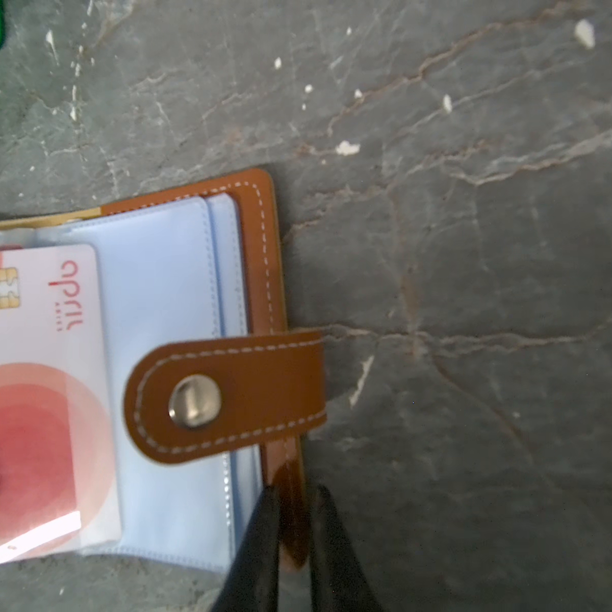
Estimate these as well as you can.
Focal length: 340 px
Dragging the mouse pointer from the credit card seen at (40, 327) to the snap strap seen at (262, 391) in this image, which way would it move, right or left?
Right
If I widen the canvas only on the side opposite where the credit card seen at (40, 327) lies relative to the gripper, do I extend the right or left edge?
Right
